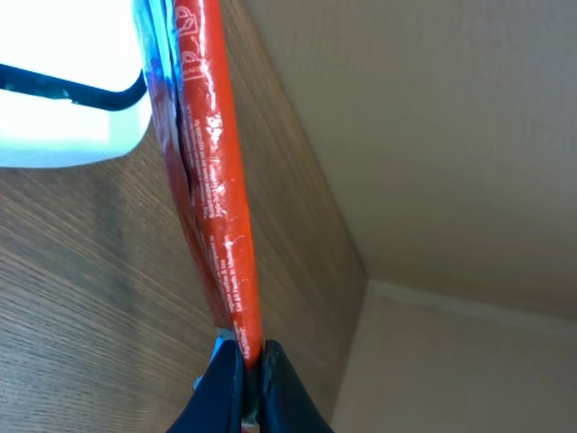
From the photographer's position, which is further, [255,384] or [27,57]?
[27,57]

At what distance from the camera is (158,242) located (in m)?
0.250

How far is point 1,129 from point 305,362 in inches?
19.27

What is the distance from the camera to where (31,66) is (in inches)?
4.05

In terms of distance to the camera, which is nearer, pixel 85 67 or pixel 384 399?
pixel 85 67

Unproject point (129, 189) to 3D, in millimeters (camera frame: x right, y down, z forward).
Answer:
(-94, -16, 222)

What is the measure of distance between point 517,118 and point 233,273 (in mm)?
328

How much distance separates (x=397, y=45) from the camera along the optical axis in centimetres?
29.9

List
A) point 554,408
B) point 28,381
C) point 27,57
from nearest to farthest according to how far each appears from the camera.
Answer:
point 27,57 < point 28,381 < point 554,408

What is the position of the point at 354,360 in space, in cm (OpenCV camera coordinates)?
(11.6, 25.7, 71.1)

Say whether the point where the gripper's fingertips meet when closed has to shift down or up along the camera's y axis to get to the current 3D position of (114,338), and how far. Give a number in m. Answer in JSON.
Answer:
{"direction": "down", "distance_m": 0.039}

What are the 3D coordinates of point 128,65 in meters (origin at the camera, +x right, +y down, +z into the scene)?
(-0.055, -0.052, 0.128)

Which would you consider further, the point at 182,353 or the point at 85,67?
the point at 182,353

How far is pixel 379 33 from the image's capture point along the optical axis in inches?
11.57

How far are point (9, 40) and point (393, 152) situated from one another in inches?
14.32

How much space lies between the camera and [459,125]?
35.1 centimetres

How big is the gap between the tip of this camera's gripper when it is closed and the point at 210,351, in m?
0.247

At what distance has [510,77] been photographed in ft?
0.969

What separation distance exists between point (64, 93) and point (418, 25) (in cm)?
25.0

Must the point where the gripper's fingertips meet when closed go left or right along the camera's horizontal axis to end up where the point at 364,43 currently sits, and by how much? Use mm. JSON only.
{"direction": "right", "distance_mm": 68}

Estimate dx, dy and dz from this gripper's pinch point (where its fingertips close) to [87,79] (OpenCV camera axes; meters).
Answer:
(-0.055, -0.078, 0.023)

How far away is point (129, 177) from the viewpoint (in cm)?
22.1

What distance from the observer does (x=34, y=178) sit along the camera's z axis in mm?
170

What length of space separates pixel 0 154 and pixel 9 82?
0.035m

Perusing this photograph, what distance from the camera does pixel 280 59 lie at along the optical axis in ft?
1.131

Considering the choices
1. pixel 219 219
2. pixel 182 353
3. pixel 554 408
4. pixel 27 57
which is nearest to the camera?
pixel 219 219

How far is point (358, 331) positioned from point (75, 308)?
0.604m
